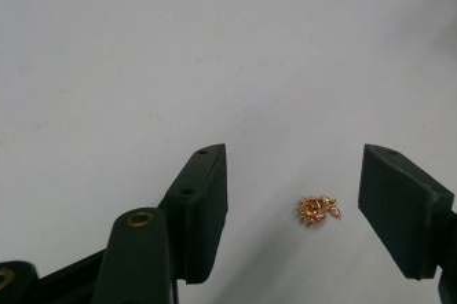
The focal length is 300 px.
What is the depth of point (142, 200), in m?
0.139
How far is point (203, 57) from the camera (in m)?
0.188
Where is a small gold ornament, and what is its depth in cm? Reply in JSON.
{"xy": [313, 205], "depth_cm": 14.8}
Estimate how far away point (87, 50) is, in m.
0.181
